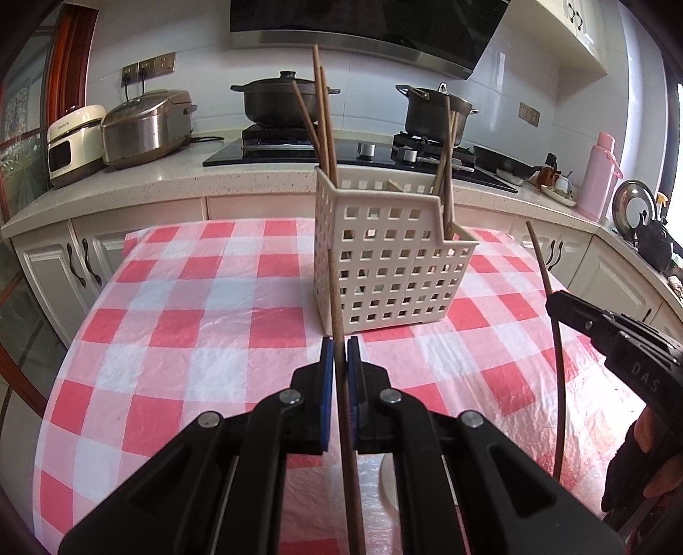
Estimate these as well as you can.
The z-distance from the camera to the spot at x=363, y=325 is 258mm.
The image puts the spot at x=490, y=328 at a depth of 287mm.
In camera coordinates, the spot at x=295, y=354 has a depth of 237mm.
